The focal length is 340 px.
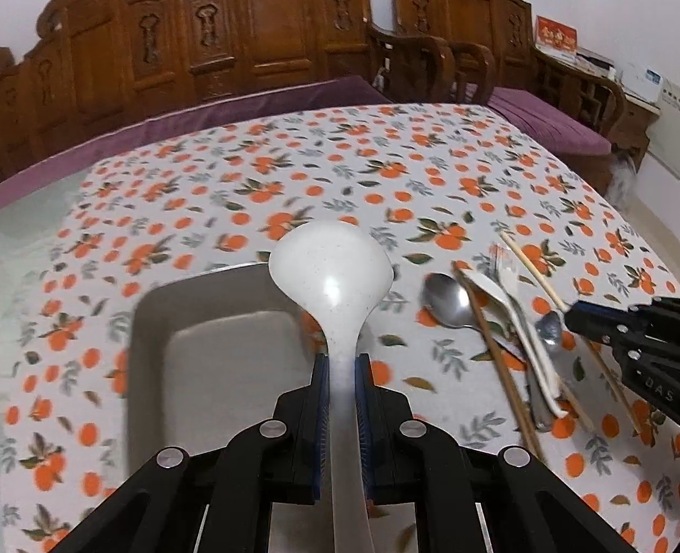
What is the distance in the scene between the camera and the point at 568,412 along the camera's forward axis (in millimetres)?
200

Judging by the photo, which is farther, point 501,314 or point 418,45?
point 418,45

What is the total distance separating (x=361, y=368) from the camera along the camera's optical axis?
11.3 centimetres

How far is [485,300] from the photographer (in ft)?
0.913

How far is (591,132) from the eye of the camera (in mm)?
863

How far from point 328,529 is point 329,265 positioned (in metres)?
0.159

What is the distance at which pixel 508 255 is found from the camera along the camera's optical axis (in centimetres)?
31.7

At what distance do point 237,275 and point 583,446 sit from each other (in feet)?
0.971

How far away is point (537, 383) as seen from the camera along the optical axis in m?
0.219

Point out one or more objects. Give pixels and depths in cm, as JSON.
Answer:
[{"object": "grey rectangular tray", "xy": [147, 346], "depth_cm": 21.5}, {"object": "white plastic ladle", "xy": [331, 277], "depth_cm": 14.6}]

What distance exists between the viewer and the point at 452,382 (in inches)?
9.00

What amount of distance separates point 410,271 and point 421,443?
238mm

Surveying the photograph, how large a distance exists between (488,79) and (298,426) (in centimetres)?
87.9

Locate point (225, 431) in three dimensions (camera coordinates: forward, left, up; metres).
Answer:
(0.202, 0.079, -0.106)

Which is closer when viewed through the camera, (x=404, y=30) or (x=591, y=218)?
(x=591, y=218)

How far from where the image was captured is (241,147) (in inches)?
19.07

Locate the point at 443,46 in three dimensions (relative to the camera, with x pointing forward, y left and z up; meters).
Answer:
(0.621, -0.240, 0.540)

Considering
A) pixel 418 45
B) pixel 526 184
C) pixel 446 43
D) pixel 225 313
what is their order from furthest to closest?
pixel 418 45 → pixel 446 43 → pixel 526 184 → pixel 225 313
